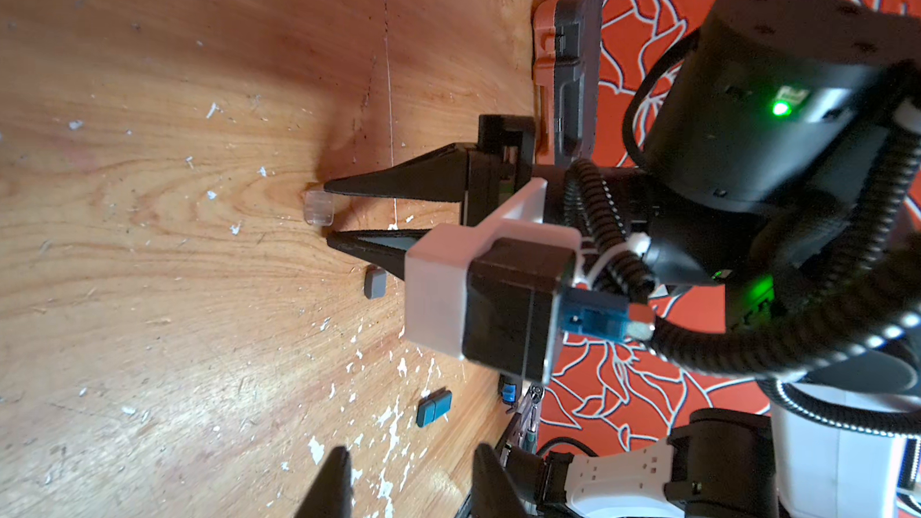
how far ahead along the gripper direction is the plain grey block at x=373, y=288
about 0.151 metres
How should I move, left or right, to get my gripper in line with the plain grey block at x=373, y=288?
left
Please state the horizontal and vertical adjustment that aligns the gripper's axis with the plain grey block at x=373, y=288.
0.025 metres to the left; 0.050 metres down
